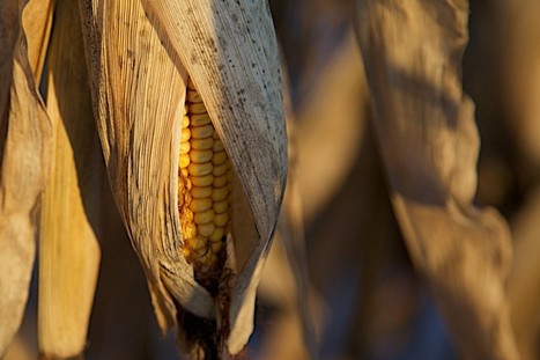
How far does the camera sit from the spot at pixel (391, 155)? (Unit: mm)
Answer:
674 millimeters
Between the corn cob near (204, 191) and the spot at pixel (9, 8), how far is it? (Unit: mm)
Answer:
113 millimeters
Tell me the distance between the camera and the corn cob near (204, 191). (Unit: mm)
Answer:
566 millimeters
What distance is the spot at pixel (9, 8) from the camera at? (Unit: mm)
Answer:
578 millimeters
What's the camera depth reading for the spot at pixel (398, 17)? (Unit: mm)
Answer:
624 millimeters
